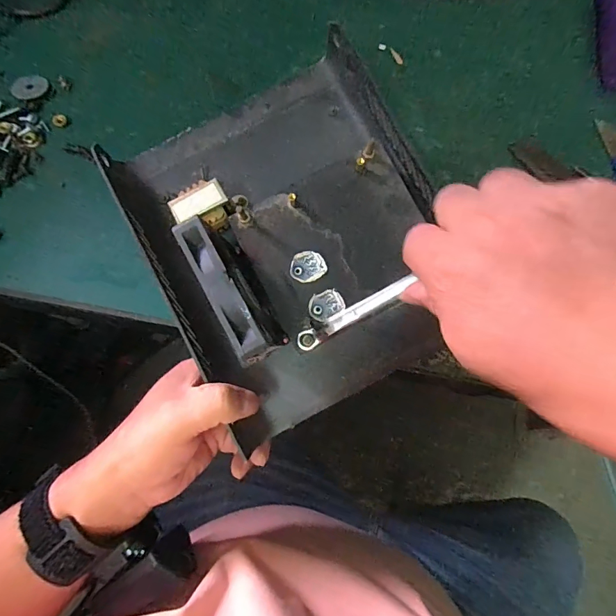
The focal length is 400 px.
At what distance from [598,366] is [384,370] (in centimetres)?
16.1

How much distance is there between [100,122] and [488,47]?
0.36 meters

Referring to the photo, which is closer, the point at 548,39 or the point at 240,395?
the point at 240,395

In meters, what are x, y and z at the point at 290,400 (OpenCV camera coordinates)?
(-0.012, 0.064, 0.276)

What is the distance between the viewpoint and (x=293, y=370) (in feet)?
0.92

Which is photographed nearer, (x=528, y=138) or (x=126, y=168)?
(x=126, y=168)

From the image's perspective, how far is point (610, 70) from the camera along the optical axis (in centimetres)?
37.8

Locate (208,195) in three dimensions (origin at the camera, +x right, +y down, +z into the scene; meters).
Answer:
(-0.065, -0.073, 0.259)

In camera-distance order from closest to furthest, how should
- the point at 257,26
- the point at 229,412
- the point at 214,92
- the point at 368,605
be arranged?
the point at 229,412 < the point at 368,605 < the point at 214,92 < the point at 257,26

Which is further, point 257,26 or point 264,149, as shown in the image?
point 257,26

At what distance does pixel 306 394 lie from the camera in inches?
10.88

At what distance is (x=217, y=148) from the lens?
0.974 ft

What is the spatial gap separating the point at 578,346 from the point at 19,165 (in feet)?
1.25

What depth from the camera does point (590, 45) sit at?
386mm

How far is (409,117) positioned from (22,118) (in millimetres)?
323

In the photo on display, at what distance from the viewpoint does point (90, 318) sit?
86.8 cm

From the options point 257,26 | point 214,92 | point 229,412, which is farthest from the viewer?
point 257,26

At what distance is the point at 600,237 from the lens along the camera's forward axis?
131 mm

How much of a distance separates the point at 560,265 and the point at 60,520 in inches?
10.84

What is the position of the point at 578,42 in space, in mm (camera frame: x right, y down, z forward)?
(263, -257, 387)

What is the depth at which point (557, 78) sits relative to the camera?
37.1 centimetres

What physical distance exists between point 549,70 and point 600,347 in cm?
37.5

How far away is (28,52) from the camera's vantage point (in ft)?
1.16
